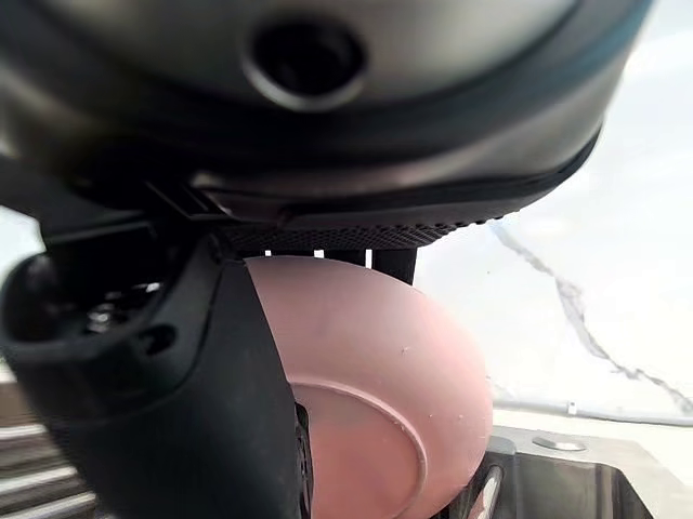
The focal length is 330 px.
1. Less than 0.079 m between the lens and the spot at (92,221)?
yes
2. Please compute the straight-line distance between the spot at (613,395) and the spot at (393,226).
approximately 37.5 cm
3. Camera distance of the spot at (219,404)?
approximately 5.5 cm
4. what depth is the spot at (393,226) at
approximately 7.9 cm
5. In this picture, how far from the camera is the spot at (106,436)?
approximately 4.8 cm
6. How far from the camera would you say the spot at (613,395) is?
approximately 32.1 cm
